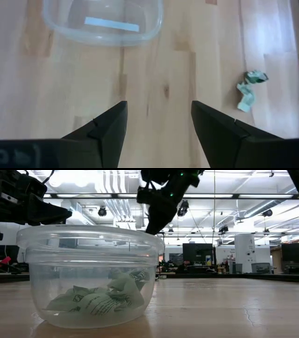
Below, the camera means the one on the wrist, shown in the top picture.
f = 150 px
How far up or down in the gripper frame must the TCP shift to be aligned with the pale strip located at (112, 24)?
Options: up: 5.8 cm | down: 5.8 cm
up: 5.8 cm
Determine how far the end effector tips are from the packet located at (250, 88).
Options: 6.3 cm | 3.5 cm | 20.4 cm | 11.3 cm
20.4 cm
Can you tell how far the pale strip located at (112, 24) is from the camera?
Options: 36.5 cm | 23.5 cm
23.5 cm
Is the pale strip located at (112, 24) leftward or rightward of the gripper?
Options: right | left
left
